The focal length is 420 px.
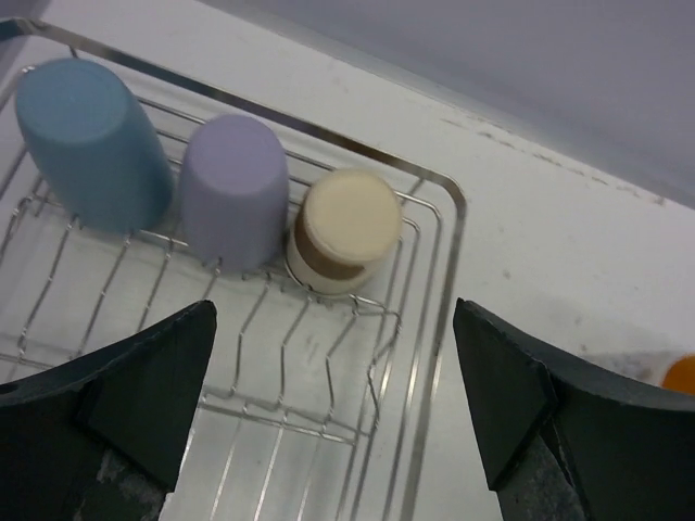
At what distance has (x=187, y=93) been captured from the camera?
1.225 ft

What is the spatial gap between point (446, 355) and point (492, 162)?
208 mm

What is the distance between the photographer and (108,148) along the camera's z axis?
0.224m

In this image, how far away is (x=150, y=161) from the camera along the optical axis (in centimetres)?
26.0

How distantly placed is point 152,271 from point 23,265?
0.290 feet

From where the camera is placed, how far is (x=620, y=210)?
47.3cm

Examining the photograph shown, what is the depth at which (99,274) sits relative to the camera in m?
0.321

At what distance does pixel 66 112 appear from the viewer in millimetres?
214

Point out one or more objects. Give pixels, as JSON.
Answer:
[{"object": "dish rack", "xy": [437, 284]}]

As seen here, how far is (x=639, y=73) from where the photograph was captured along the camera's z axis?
1.272 feet

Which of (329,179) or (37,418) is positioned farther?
(329,179)

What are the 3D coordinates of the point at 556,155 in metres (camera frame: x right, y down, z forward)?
(0.225, -0.120, 0.468)

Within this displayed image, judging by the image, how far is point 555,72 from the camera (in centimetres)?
41.0

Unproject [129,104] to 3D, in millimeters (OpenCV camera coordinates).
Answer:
(-122, -86, 228)

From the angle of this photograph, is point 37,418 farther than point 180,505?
No

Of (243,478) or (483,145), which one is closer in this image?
(243,478)

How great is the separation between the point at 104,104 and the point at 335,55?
0.271 meters

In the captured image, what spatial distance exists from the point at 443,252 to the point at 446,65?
200 millimetres
